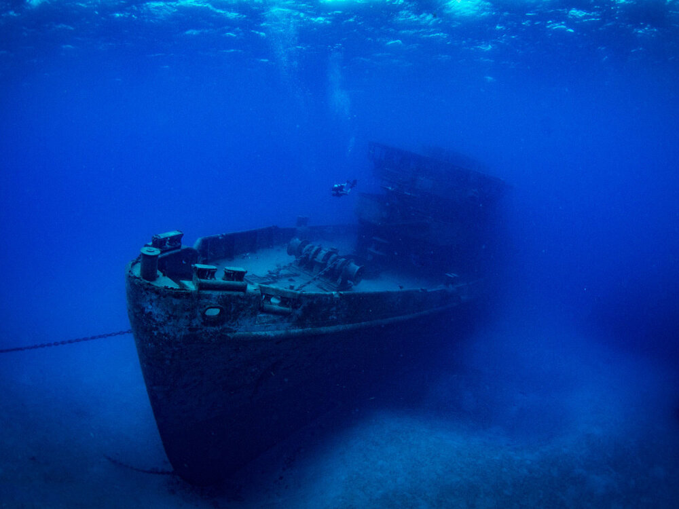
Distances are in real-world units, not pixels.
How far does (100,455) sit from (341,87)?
41161 mm

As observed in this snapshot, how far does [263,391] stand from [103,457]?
3971 millimetres

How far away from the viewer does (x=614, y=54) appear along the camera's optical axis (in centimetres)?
1606

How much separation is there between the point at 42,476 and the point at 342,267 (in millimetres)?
6121

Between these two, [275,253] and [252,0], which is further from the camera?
[252,0]

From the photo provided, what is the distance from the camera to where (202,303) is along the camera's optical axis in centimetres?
381

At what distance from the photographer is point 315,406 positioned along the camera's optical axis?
6203 mm

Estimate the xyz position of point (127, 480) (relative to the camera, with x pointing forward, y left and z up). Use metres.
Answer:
(5.54, 3.59, -3.83)

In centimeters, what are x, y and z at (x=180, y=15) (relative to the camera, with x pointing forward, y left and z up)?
(1790, 866, 1305)

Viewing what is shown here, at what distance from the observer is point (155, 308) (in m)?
3.76

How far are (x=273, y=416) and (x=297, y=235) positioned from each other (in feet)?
19.4

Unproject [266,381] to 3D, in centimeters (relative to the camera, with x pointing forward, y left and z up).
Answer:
(492, 110, -193)

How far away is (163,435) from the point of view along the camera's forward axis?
15.5ft

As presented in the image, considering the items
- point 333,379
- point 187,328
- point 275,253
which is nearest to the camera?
point 187,328

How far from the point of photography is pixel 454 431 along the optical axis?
674 cm

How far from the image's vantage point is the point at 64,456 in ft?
19.8

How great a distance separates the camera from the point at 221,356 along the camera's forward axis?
13.9ft

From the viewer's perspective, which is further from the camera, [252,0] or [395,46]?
[395,46]

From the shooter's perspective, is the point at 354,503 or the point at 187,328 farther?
the point at 354,503

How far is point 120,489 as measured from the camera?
5181 millimetres

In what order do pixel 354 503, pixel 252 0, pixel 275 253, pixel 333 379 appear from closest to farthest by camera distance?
pixel 354 503, pixel 333 379, pixel 275 253, pixel 252 0

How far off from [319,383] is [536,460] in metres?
4.47

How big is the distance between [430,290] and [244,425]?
4650mm
